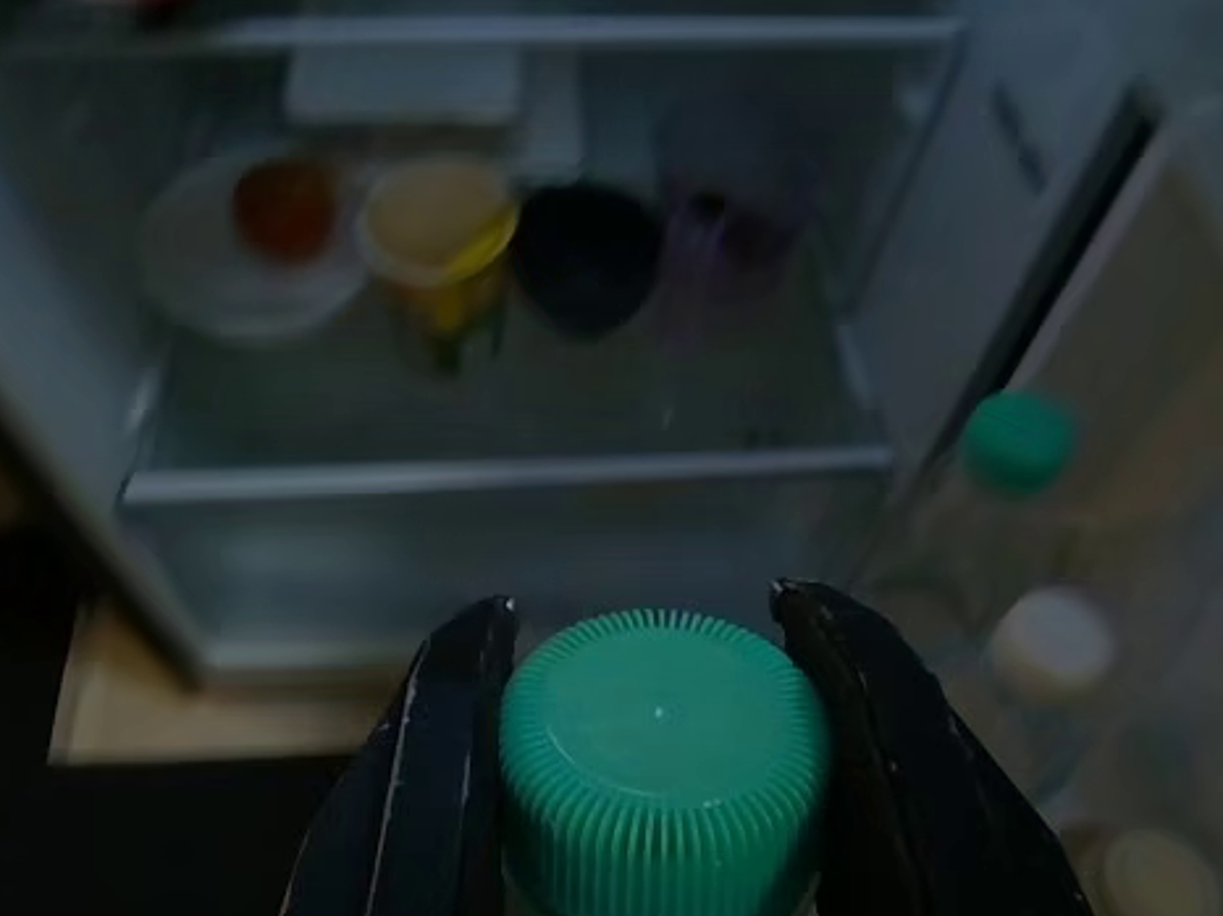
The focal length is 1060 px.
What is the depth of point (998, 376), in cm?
49.4
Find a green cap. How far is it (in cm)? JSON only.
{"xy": [665, 741], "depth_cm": 8.5}
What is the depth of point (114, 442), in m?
0.59
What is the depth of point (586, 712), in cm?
8.8
